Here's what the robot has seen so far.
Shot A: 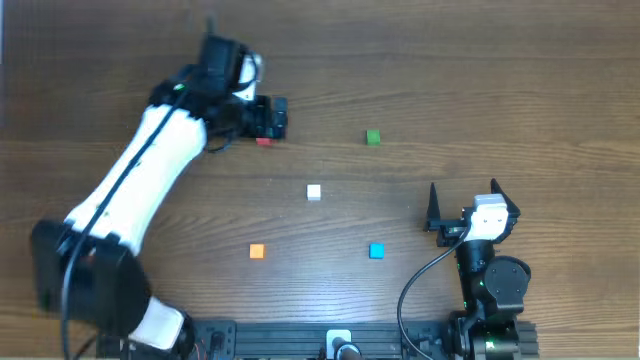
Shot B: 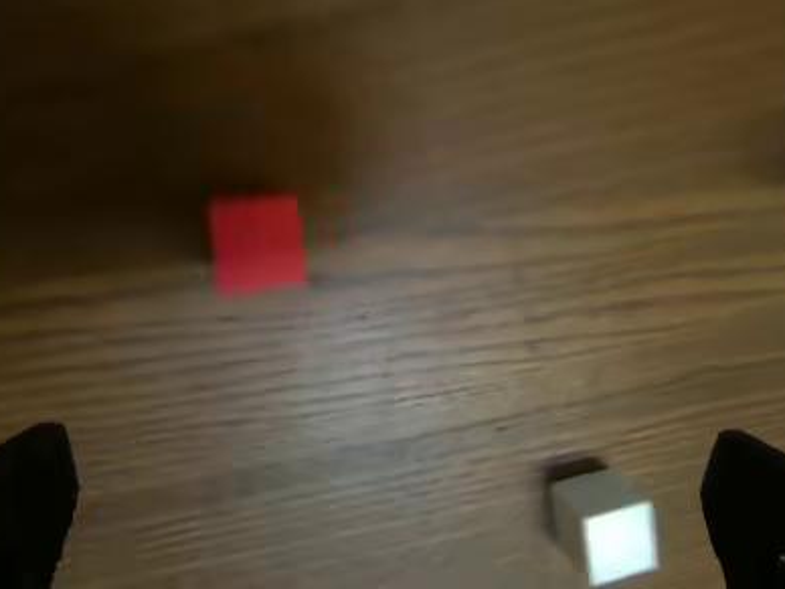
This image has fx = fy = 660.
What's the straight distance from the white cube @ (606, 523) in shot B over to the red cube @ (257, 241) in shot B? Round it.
16 cm
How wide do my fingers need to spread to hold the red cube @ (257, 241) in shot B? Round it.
3 cm
